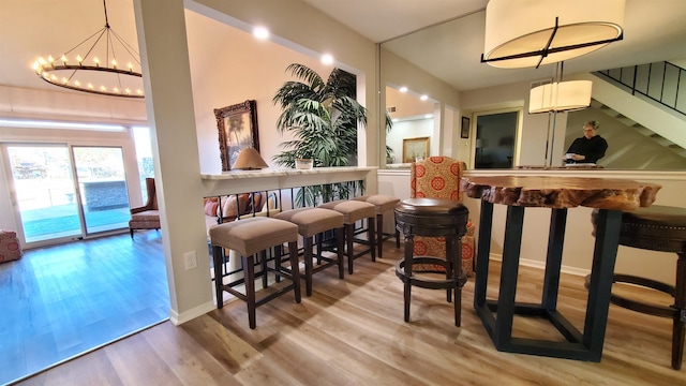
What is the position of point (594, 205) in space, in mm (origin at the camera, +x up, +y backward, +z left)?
(-52, -1077, -1068)

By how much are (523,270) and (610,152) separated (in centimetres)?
121

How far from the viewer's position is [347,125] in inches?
132

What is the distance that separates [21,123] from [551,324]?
7083 millimetres

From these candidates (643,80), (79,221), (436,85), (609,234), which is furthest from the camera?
(79,221)

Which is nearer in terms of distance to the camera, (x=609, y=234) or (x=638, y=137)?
(x=609, y=234)

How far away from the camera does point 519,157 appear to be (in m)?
2.51

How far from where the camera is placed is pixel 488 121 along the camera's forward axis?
2754 mm

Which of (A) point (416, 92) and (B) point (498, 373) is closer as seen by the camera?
(B) point (498, 373)

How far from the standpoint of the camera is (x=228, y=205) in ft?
14.2

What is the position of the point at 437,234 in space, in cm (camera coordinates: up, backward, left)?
(-25, -155, -58)

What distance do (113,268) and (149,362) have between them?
7.96ft

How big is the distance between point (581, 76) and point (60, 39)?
595 centimetres

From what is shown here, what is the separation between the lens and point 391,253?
115 inches

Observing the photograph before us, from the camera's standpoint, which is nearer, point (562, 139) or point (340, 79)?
point (562, 139)

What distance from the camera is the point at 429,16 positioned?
267 centimetres

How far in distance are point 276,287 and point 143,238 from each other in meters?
3.75

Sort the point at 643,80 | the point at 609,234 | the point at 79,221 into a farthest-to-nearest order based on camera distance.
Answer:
the point at 79,221
the point at 643,80
the point at 609,234

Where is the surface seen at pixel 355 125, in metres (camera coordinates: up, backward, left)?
(0.88, -3.33, -0.16)

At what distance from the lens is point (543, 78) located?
7.41 ft

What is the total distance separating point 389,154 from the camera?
146 inches

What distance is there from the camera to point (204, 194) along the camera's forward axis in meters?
1.82

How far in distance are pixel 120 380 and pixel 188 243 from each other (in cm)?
76
